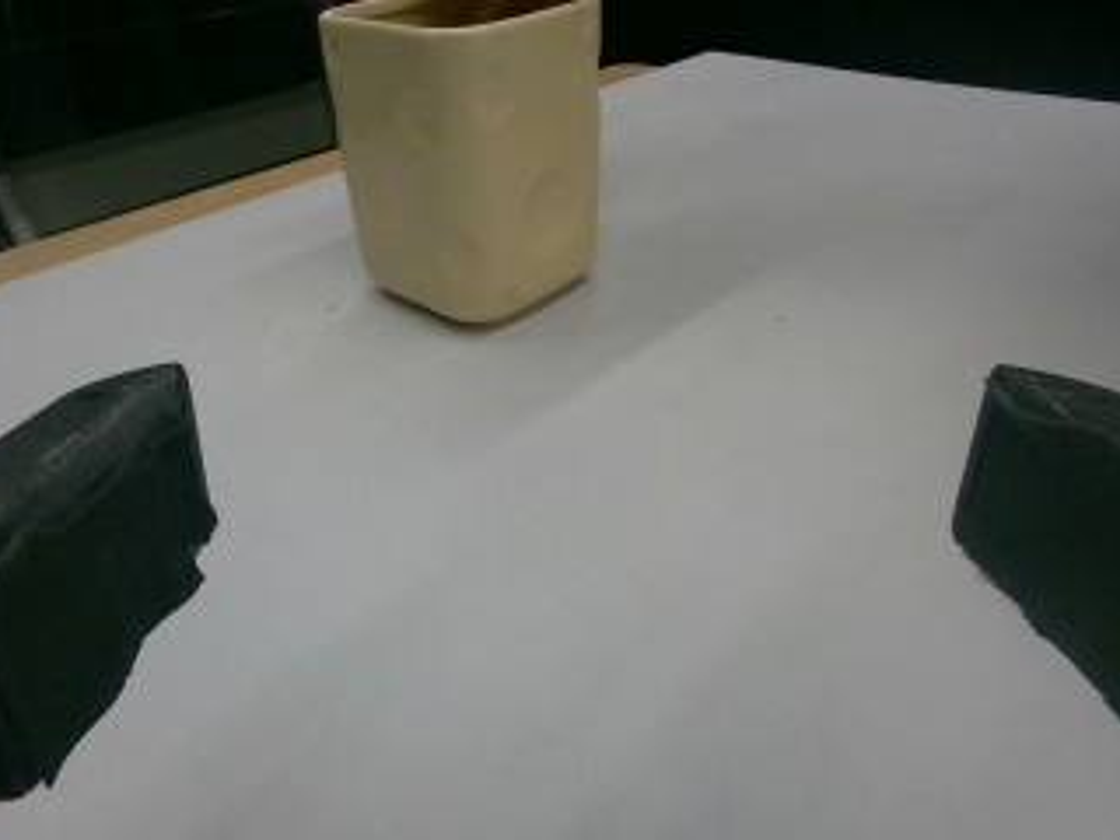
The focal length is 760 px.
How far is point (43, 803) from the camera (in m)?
0.157
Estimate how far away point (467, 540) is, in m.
0.214
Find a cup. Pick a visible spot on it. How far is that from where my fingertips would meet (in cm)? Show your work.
Where the fingertips would meet: pixel (596, 434), depth: about 11.2 cm
Cup: pixel (463, 99), depth: about 24.5 cm
Ahead = object depth - fingertip depth = 24.5 - 11.2 = 13.3 cm
Right of the fingertips: about -3.1 cm
Down from the fingertips: about -10.6 cm
Total distance = sqrt(ahead^2 + right^2 + down^2) = sqrt(13.3^2 + (-3.1)^2 + (-10.6)^2) = 17.3 cm
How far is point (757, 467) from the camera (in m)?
0.234
